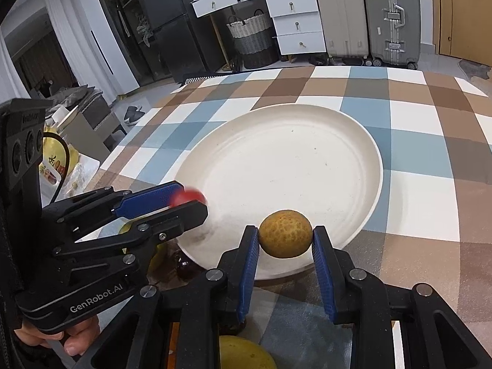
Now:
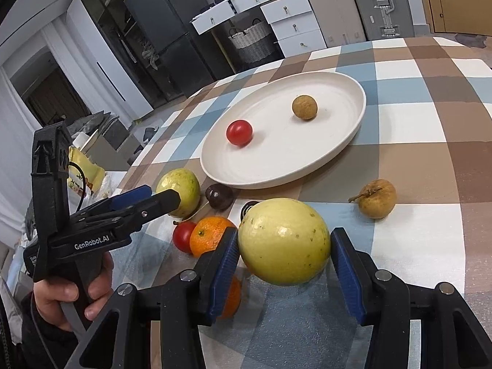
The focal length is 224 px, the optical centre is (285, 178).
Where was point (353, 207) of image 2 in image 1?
hidden
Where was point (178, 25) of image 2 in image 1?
[178, 4]
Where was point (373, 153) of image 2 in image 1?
[377, 246]
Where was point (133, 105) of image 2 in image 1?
[120, 79]
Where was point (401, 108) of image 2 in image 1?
[417, 182]
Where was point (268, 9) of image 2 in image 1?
[273, 2]
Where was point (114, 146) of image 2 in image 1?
[92, 124]
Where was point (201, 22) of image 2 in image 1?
[202, 5]
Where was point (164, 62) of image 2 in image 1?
[157, 40]
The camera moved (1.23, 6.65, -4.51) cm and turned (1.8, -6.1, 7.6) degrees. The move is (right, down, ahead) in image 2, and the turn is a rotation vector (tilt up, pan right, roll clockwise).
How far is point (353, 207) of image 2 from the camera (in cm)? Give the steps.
In image 1: hidden, so can't triangulate
Depth ≈ 16.2 cm
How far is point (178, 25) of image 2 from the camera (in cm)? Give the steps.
In image 1: (178, 4)
Lens distortion: too large to triangulate
Depth ≈ 144.2 cm
